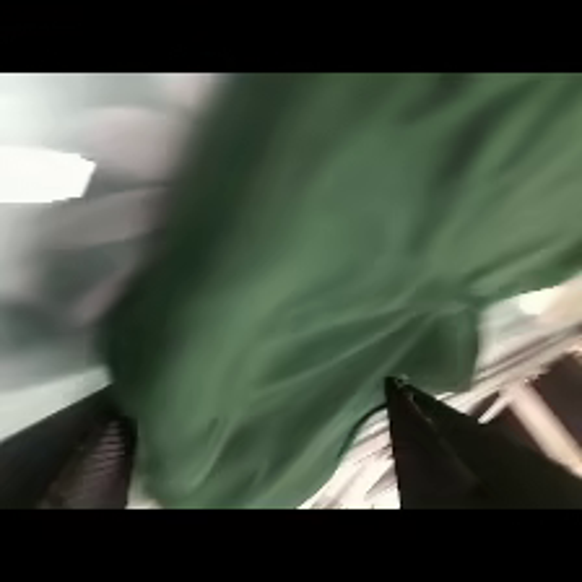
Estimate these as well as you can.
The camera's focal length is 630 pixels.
distance camera the point at [61, 141]
Measure in cm. A rough figure will do.
Answer: about 11 cm
What is the depth value of the point at [22, 123]? Measure in cm. A rough figure will do.
Answer: about 10 cm
For the log: distance between the point at [22, 123] and the point at [113, 167]? Measure in cm. A rough figure will do.
Answer: about 2 cm
Tell me the distance from the viewpoint to the point at [24, 92]. Measure in cm. A rough figure will do.
Answer: about 10 cm
I'd like to know which is nearer the camera: the point at [94, 203] or the point at [575, 346].
Answer: the point at [94, 203]
So how far is the point at [61, 141] from the point at [575, 346]? Measure in cm. A rough figure will do.
Answer: about 59 cm
Roughly how far is the point at [94, 203] from the point at [24, 92] in the actual scene? Measure in cm. A rough figure will do.
Answer: about 3 cm
distance camera the point at [113, 167]
Measure in cm. A rough figure will do.
Answer: about 12 cm
